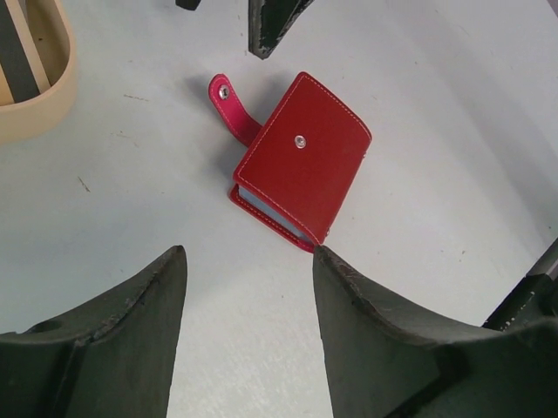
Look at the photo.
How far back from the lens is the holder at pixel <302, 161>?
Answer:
approximately 24.9 centimetres
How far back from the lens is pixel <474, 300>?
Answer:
approximately 32.1 centimetres
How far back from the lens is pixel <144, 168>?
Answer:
approximately 22.7 centimetres
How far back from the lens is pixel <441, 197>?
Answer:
approximately 33.6 centimetres
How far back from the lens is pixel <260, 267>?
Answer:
approximately 24.5 centimetres
